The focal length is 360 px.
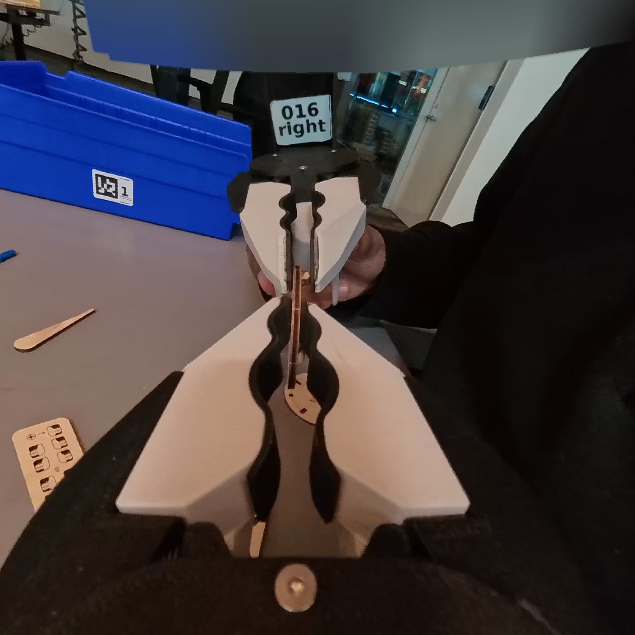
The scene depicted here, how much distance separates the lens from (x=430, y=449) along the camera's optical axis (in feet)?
0.245

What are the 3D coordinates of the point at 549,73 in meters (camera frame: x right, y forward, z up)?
(1.500, 2.576, 1.584)

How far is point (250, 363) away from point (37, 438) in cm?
15.5

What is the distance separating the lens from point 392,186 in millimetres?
3972

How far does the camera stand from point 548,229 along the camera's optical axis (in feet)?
0.706

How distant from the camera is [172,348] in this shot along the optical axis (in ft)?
0.865

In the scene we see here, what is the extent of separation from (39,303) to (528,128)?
1.307 ft

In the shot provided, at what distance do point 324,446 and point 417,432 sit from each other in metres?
0.021

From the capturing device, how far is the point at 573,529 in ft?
0.531

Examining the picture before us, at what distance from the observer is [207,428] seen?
0.077 meters

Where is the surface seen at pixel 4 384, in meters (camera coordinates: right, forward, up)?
(-0.180, 0.196, -0.039)

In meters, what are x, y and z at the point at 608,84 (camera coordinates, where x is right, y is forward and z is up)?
(0.150, 0.205, 0.120)

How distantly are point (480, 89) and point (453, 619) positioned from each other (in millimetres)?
3677

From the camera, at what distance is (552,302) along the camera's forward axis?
8.03 inches

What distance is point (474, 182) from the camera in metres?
2.942

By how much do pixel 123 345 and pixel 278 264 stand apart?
0.163 metres

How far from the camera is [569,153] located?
0.216 meters
